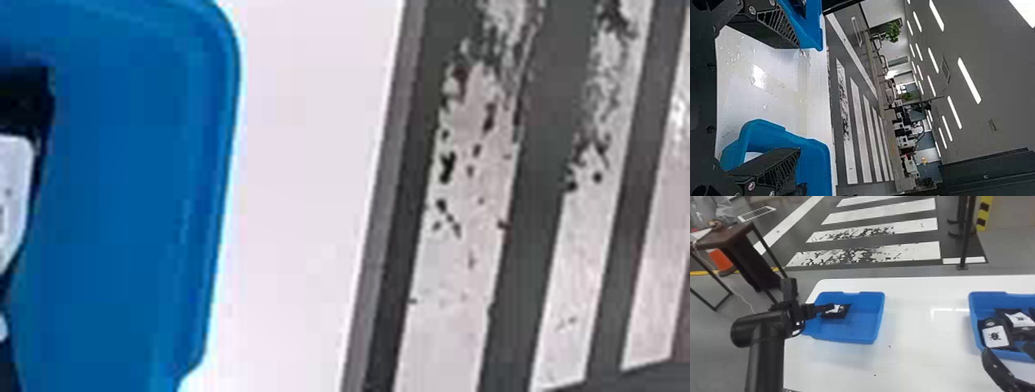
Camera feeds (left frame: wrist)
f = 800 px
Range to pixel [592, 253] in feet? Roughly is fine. 9 ft
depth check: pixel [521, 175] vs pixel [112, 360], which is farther pixel [521, 175]
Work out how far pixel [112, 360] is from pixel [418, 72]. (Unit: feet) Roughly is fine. 5 ft
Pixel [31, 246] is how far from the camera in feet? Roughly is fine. 1 ft
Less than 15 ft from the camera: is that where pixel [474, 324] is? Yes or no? yes
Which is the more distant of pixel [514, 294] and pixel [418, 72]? pixel [514, 294]
